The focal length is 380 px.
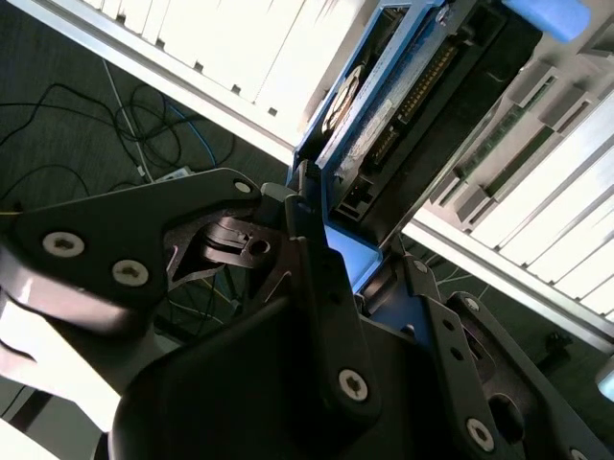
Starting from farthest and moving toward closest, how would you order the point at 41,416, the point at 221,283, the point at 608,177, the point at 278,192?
the point at 221,283, the point at 41,416, the point at 608,177, the point at 278,192

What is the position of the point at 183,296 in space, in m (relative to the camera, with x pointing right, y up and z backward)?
(-0.536, -0.303, -1.666)

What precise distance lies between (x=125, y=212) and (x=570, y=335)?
1812 millimetres

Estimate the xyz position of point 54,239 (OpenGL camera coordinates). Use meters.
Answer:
(-0.045, -0.002, -0.067)

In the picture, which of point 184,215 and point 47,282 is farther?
point 184,215

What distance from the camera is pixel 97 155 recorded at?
134.9 centimetres

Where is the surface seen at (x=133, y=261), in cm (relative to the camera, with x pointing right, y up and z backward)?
(-3.2, -0.6, -7.1)

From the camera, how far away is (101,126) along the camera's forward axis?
1294mm

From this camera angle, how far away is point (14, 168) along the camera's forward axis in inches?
54.95

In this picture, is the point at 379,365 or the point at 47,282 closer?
the point at 47,282

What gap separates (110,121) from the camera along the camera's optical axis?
50.50 inches

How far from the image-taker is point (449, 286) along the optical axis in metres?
1.464

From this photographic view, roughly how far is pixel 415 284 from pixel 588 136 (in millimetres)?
332

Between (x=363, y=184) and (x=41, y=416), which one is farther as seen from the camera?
(x=41, y=416)

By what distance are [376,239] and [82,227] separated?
100mm

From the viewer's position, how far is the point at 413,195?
0.138 meters

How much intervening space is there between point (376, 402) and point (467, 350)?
0.037m

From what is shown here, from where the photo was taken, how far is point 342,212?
0.465 ft

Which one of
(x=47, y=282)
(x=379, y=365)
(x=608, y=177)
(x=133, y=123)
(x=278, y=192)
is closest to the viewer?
(x=47, y=282)

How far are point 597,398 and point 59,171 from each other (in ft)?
7.837

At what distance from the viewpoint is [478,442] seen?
0.070 meters

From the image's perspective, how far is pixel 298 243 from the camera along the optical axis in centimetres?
9.7

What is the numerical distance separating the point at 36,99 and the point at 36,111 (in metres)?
0.045
